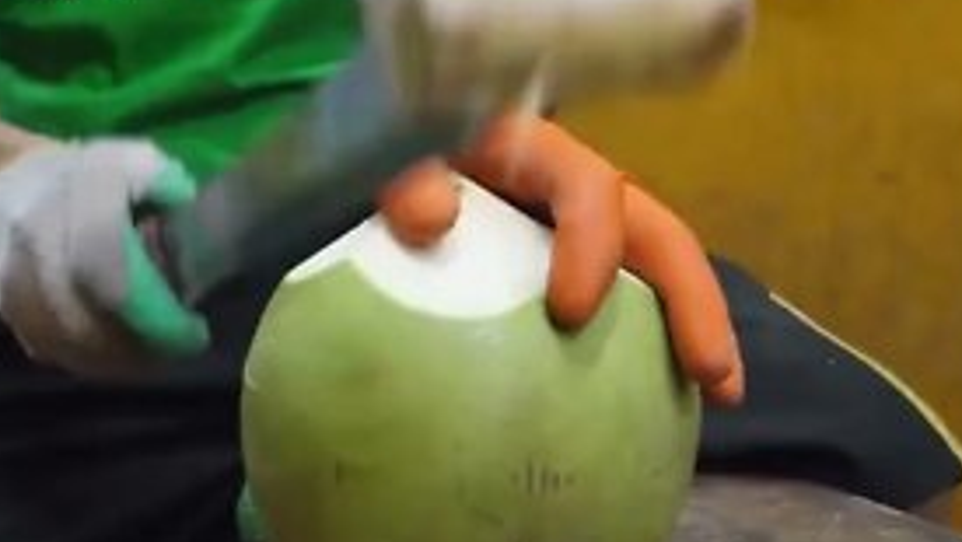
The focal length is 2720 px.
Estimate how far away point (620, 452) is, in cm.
108.9
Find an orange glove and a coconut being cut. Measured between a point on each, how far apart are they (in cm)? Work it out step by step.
Orange glove: at (585, 236), depth ≈ 108.8 cm
Coconut being cut: at (460, 442), depth ≈ 108.2 cm
Difference across the image ≈ 9.7 cm
Depth difference = 108.8 − 108.2 = 0.6 cm
Straight-line distance = √(difference across the image² + depth difference²) = √(9.7² + 0.6²) = 9.7 cm
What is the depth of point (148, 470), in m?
1.40
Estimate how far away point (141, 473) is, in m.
1.40
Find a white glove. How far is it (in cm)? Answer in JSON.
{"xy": [82, 253], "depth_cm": 105.7}
